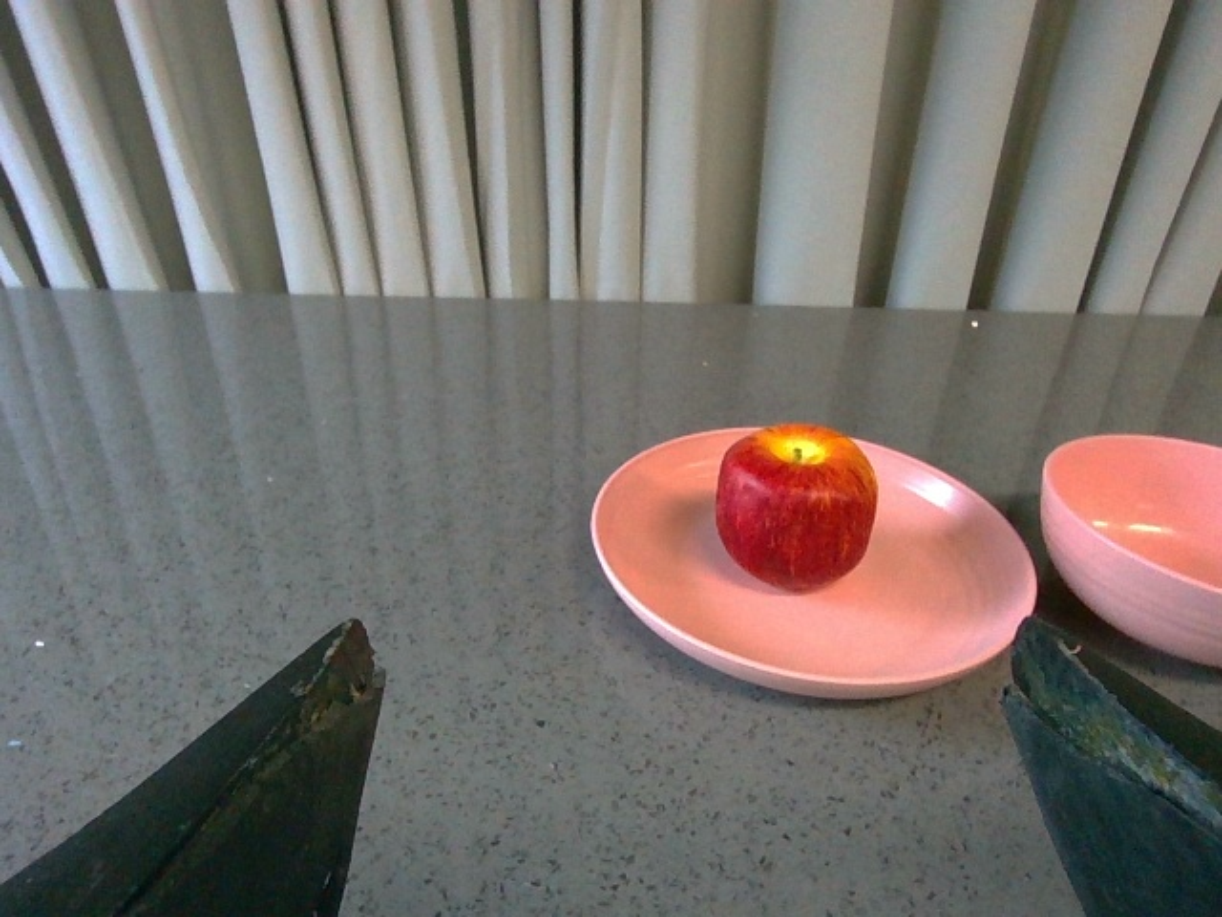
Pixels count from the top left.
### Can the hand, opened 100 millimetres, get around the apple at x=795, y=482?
yes

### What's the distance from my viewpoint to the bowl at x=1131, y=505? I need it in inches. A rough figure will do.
around 15 inches

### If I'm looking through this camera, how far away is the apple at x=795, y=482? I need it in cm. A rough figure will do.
around 31 centimetres

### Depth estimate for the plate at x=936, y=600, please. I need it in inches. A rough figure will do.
around 13 inches

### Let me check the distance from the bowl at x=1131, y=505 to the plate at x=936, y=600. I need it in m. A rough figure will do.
around 0.13 metres

